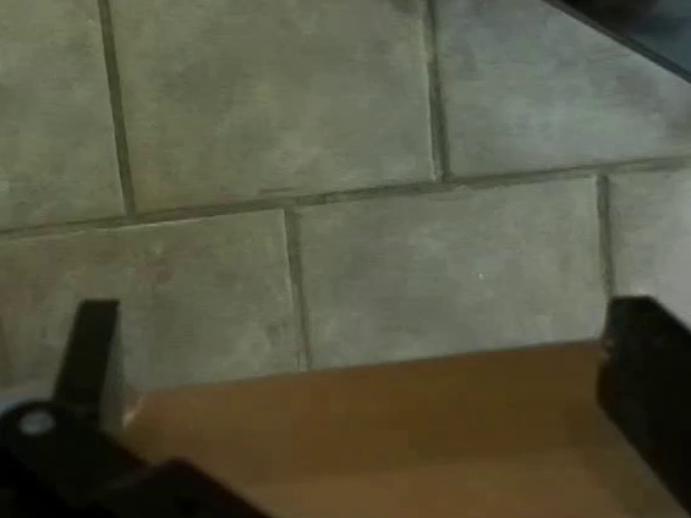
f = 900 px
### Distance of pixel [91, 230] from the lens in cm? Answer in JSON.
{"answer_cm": 82.4}

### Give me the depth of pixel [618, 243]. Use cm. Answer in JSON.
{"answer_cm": 88.6}

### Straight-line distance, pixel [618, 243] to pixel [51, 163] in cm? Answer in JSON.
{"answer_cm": 53.3}

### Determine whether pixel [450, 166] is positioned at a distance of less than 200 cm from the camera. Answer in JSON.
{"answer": true}

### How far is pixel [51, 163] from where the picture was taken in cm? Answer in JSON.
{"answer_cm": 80.6}

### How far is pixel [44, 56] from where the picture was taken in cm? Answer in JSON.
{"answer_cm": 78.5}

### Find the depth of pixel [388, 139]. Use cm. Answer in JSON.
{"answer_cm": 84.0}

